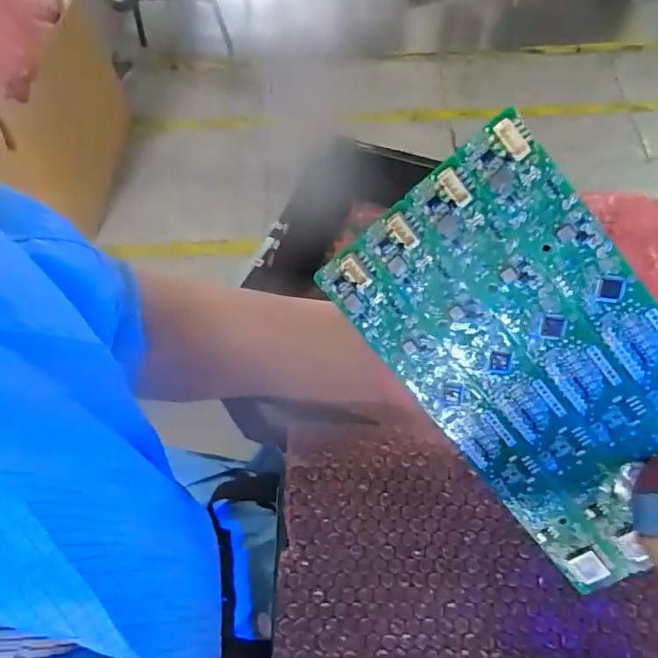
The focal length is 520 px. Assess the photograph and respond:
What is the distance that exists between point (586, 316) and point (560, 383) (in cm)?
3.1

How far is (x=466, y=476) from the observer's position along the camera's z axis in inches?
16.07

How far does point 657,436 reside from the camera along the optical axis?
0.22 m

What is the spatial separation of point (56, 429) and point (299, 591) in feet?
0.76

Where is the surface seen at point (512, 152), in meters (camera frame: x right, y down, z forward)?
(0.069, -0.066, 0.198)

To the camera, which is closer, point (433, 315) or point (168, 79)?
point (433, 315)

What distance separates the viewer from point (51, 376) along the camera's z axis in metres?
0.24

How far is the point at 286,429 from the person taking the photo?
43.8 centimetres

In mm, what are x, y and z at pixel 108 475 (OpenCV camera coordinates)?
(-102, 69, 245)

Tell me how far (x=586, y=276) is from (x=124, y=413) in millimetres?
231

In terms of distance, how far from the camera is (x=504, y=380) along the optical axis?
0.23 meters

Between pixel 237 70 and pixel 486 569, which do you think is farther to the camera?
pixel 237 70

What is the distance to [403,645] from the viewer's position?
357 mm

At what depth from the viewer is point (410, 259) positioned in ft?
0.73

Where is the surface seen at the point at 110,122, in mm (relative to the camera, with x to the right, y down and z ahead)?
(-750, -705, 1900)

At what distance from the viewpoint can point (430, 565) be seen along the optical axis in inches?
15.00

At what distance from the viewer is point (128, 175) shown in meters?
1.90

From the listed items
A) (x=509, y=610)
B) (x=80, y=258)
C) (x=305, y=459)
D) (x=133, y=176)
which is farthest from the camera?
(x=133, y=176)

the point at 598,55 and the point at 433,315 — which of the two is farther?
the point at 598,55

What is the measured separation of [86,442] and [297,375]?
0.399ft

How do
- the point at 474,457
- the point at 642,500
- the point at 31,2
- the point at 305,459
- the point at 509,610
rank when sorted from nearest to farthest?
1. the point at 642,500
2. the point at 474,457
3. the point at 509,610
4. the point at 305,459
5. the point at 31,2

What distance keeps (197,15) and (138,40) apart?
293 mm

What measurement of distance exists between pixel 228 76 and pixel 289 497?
2.04m
